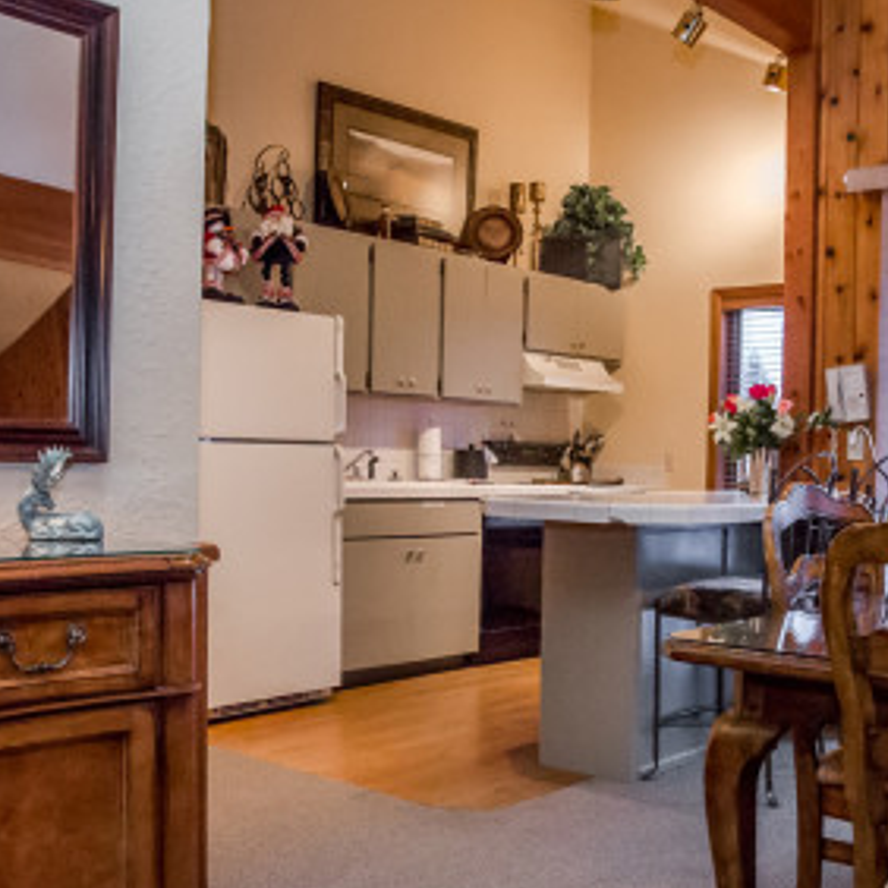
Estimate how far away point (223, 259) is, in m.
4.74
